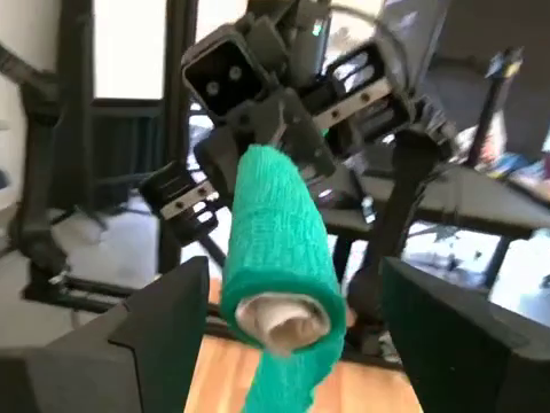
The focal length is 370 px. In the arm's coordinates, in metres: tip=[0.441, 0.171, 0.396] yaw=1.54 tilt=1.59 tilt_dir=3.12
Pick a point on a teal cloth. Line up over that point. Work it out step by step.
Teal cloth: at (279, 259)
Where the gripper would land: (297, 270)
Offset right in the image ≈ -0.008 m
Offset up in the image ≈ -0.012 m, ignoring height (the point only appears above the landing spot because of the viewpoint)
Image right, in the arm's axes = (cos(yaw), sin(yaw)) = (cos(1.54), sin(1.54)) = (0.031, 1.000)
Image up, in the arm's axes = (-sin(yaw), cos(yaw)) = (-1.000, 0.031)
Move = offset right * image right + offset up * image up = -0.008 * (0.031, 1.000) + (-0.012) * (-1.000, 0.031) = (0.012, -0.008) m
Target = tip + move = (0.441, 0.171) + (0.012, -0.008) = (0.453, 0.163) m
Length of the move = sqrt(0.012^2 + (-0.008)^2) = 0.014 m
Lined up already (within 0.02 m)? 0.014 < 0.02, so yes
